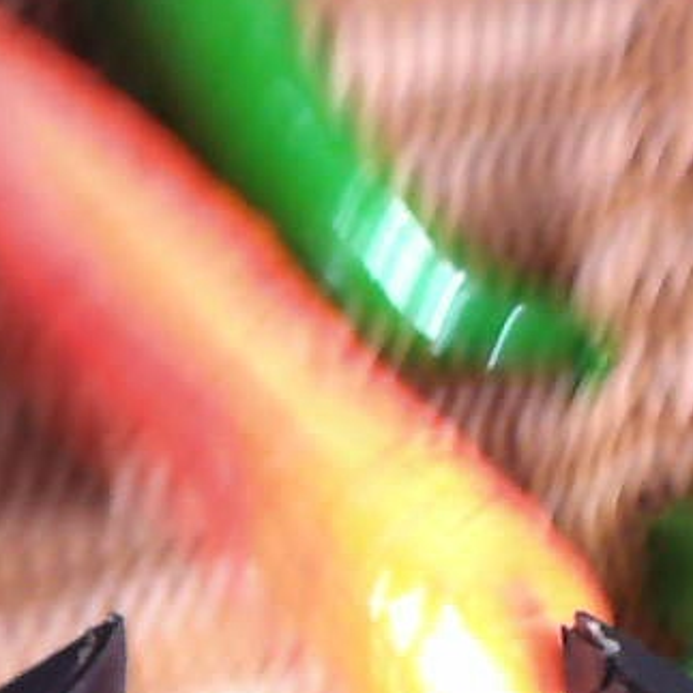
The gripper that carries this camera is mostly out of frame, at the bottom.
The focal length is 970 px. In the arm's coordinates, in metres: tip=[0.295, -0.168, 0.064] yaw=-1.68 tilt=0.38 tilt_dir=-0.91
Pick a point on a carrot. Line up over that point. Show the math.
Carrot: pixel (290, 453)
Going straight down, the gripper lands at: (273, 591)
Offset right in the image ≈ -0.005 m
Offset up in the image ≈ 0.028 m
Image right, in the arm's axes = (cos(yaw), sin(yaw)) = (cos(-1.68), sin(-1.68)) = (-0.109, -0.994)
Image up, in the arm's axes = (-sin(yaw), cos(yaw)) = (0.994, -0.109)
Move = offset right · image right + offset up · image up = -0.005 · (-0.109, -0.994) + 0.028 · (0.994, -0.109) = (0.028, 0.002) m
Target = tip + move = (0.295, -0.168) + (0.028, 0.002) = (0.323, -0.166) m
Distance to move = √(0.028² + 0.002²) = 0.028 m
Lined up to begin with (within 0.02 m)? 0.028 ≥ 0.02, so no
